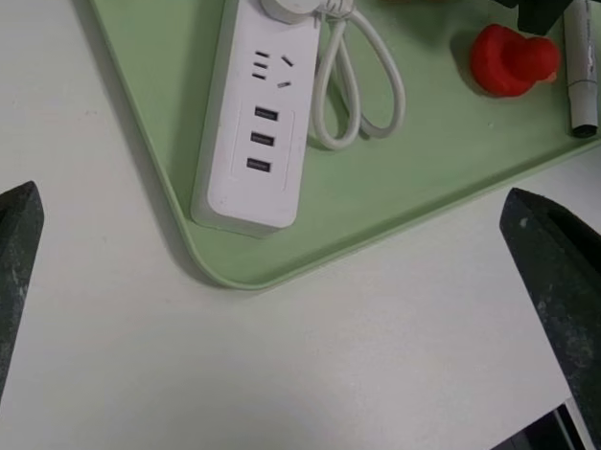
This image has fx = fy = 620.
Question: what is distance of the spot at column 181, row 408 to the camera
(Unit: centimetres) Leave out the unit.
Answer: 30.5

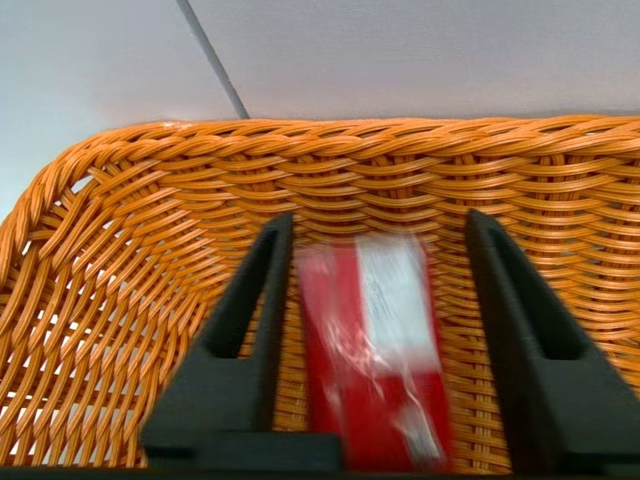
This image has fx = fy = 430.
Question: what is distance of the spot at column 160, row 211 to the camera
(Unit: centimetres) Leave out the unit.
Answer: 17.7

